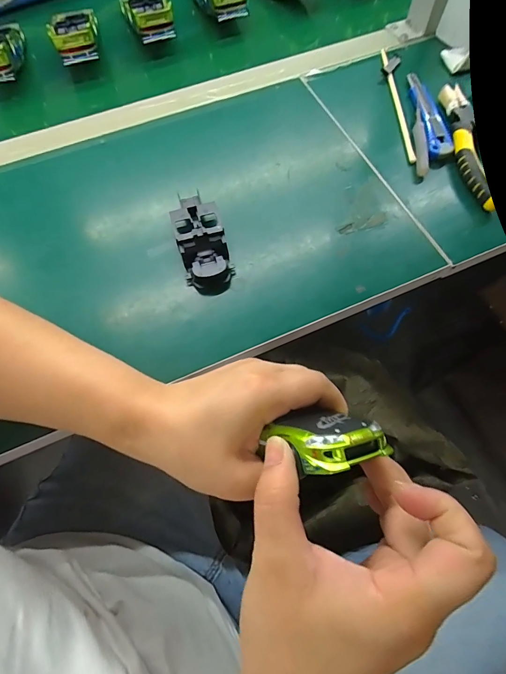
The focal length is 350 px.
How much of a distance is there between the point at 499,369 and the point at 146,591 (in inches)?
33.16

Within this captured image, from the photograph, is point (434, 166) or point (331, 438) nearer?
point (331, 438)

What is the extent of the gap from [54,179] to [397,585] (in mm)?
484

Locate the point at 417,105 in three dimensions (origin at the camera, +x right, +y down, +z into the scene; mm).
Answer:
(178, -251, 385)

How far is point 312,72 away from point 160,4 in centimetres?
21.2

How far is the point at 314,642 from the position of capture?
13.7 cm

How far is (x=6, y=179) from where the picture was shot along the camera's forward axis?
0.39 metres

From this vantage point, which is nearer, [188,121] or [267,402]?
[267,402]

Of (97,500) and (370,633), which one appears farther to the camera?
(97,500)

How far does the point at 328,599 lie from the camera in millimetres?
143

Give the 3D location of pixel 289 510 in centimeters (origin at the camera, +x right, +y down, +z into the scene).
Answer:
(1.7, 7.8, 15.9)

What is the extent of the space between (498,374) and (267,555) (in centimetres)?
86.4

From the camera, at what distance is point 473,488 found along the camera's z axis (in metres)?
0.91

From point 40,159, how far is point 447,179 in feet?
1.41

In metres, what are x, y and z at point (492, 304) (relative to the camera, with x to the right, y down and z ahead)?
(0.375, -0.052, 0.555)

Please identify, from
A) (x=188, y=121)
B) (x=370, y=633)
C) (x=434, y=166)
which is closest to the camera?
(x=370, y=633)

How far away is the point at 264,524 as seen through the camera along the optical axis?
0.16 metres

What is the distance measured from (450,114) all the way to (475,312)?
0.70 metres

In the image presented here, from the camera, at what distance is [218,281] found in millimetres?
307

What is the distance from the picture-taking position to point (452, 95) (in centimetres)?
38.1

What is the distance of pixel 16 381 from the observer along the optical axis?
20.9 cm

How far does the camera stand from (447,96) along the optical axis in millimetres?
384

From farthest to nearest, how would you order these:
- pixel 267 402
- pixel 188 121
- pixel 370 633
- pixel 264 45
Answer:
1. pixel 264 45
2. pixel 188 121
3. pixel 267 402
4. pixel 370 633
